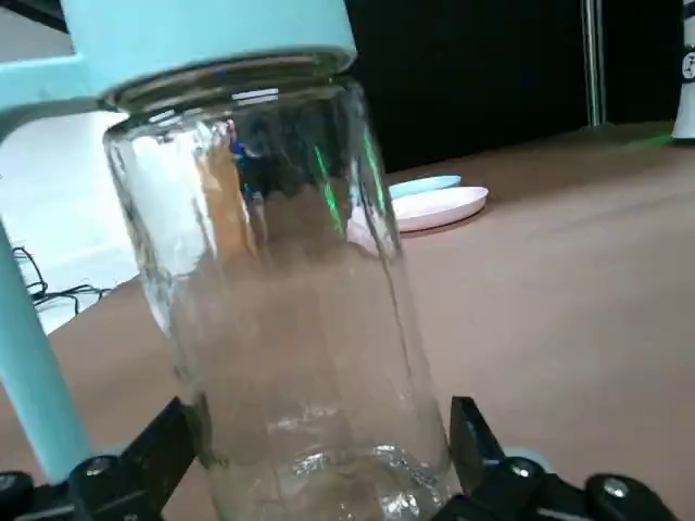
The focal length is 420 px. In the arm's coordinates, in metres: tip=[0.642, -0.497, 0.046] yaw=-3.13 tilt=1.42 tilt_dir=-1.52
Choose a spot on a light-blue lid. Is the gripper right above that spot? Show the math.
Light-blue lid: pixel (207, 37)
Where the gripper would land: (355, 497)
Gap right in the picture ≈ 0.006 m, after correcting for the viewing angle (in raw pixels, the point is left of the landing spot)
Gap up in the picture ≈ -0.034 m, after correcting for the viewing angle (in raw pixels, the point is above the landing spot)
Picture right, in the arm's axes = (cos(yaw), sin(yaw)) = (cos(-3.13), sin(-3.13)) = (-1.000, -0.012)
Picture up, in the arm's axes = (-sin(yaw), cos(yaw)) = (0.012, -1.000)
Move = gap right · picture right + gap up · picture up = 0.006 · (-1.000, -0.012) + (-0.034) · (0.012, -1.000) = (-0.006, 0.034) m
Goal = tip + move = (0.642, -0.497) + (-0.006, 0.034) = (0.636, -0.463) m
Length of the move = √((-0.006)² + 0.034²) = 0.035 m
Lined up (within 0.02 m)? 0.035 ≥ 0.02, so no
